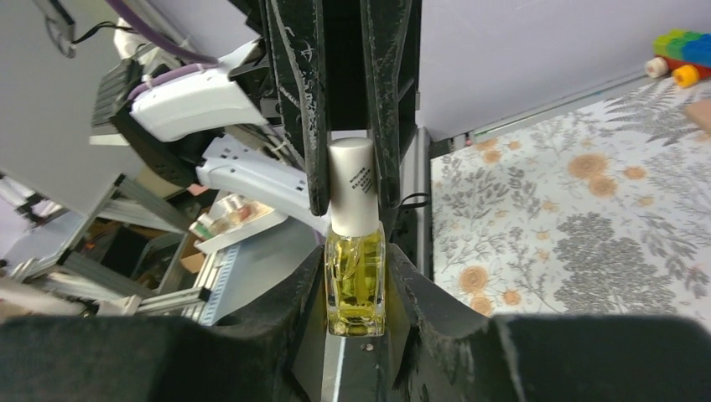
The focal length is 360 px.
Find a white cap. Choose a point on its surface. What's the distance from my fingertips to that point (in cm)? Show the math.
Where the fingertips would meet: at (356, 249), depth ≈ 14.9 cm
White cap: at (351, 163), depth ≈ 11.0 cm
Forward = object depth - fingertip depth = 11.0 - 14.9 = -3.9 cm
Right of the fingertips ≈ -0.1 cm
Down from the fingertips ≈ -3.1 cm
Straight-line distance = sqrt(forward^2 + right^2 + down^2) = sqrt((-3.9)^2 + (-0.1)^2 + (-3.1)^2) = 5.0 cm
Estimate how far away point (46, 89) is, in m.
1.72
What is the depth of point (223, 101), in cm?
32.5
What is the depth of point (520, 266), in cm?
45.9
